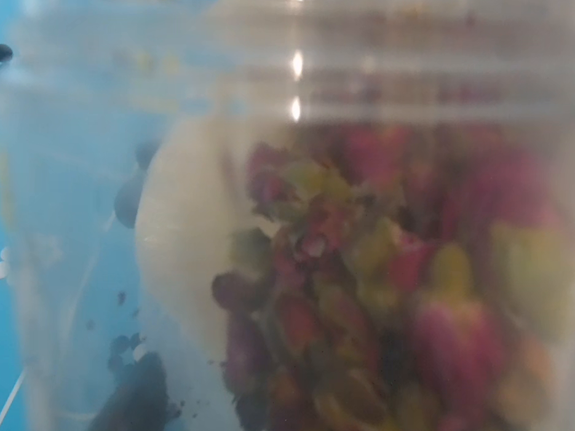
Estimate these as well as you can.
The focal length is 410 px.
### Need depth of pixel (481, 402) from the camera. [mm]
Pixel (481, 402) is at a depth of 273 millimetres.

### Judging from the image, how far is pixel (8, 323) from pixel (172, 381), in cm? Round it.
The estimated distance from pixel (172, 381) to pixel (8, 323) is 31 centimetres.

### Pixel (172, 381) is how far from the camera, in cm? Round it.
The depth of pixel (172, 381) is 19 centimetres.

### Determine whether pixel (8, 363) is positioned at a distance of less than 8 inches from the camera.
no

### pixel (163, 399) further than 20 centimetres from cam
yes

